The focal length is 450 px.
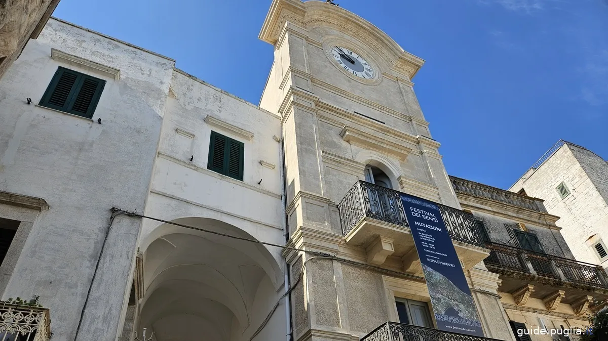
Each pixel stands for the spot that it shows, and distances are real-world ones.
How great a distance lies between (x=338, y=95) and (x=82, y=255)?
30.5 feet

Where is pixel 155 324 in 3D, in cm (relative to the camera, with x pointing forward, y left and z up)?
(1310, 430, -445)

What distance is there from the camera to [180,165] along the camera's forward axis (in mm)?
10180

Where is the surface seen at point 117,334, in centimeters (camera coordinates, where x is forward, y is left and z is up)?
(673, 277, -244)

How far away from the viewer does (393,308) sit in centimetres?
942

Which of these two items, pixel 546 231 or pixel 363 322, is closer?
pixel 363 322

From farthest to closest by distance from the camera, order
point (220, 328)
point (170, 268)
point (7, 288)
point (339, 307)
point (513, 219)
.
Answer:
point (513, 219) > point (220, 328) > point (170, 268) > point (339, 307) > point (7, 288)

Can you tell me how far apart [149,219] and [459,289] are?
6.50 metres

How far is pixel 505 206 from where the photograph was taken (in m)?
16.1

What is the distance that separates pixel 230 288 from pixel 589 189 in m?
16.6

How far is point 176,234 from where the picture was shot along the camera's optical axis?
999cm

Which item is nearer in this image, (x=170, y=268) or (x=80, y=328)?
(x=80, y=328)

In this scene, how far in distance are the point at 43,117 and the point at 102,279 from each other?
12.4 feet

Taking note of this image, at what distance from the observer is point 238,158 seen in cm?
1139

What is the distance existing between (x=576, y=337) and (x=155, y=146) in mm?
12028

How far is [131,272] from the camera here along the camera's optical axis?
7.43 m

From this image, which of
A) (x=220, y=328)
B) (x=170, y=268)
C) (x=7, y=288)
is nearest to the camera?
(x=7, y=288)

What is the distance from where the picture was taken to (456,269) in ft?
31.8

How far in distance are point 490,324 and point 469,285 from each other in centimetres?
96

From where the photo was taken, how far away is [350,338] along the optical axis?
833 centimetres

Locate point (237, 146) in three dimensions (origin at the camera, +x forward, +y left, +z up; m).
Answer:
(11.66, 1.72, 0.62)

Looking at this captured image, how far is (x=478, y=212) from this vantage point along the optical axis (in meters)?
15.4
